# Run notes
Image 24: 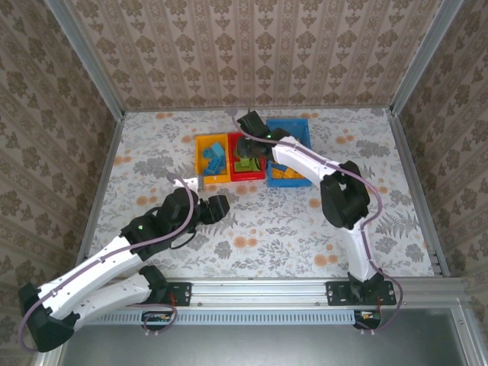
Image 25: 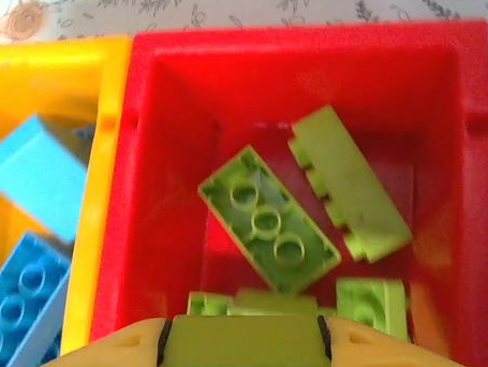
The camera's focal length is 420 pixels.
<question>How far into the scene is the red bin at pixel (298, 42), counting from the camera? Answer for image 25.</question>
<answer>5 inches</answer>
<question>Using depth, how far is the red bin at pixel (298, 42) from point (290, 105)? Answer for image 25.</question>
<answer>2 inches</answer>
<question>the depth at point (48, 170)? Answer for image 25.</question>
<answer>7 inches</answer>
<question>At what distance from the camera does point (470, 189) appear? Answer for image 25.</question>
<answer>5 inches</answer>
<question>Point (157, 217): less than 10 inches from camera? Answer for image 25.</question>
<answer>yes</answer>
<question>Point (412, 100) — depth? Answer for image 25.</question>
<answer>6 inches</answer>
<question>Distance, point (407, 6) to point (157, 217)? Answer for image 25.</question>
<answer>6 inches</answer>
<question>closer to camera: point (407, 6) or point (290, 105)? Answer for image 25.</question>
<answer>point (290, 105)</answer>
